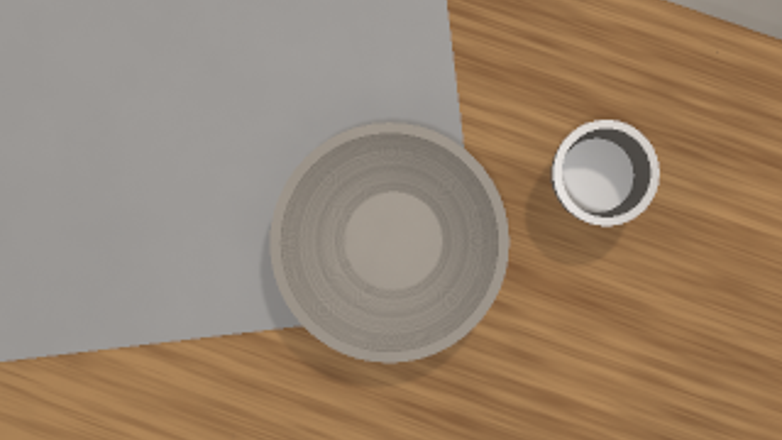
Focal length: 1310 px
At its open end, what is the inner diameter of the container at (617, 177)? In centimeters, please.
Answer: 4.1
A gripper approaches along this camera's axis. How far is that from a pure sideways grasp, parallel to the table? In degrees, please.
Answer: 87
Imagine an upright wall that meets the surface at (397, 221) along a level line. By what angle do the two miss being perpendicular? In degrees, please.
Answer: 0
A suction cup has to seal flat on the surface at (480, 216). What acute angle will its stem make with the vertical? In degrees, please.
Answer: 54
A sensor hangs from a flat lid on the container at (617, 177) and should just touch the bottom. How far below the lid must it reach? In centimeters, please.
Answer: 4.6
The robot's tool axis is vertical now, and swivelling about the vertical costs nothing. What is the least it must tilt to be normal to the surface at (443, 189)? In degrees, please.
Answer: 48
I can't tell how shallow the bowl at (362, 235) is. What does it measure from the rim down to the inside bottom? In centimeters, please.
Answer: 3.4
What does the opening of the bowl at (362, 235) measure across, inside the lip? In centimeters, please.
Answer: 10.3
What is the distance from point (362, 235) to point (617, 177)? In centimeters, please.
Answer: 12.9
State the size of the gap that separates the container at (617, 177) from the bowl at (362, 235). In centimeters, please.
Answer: 2.5
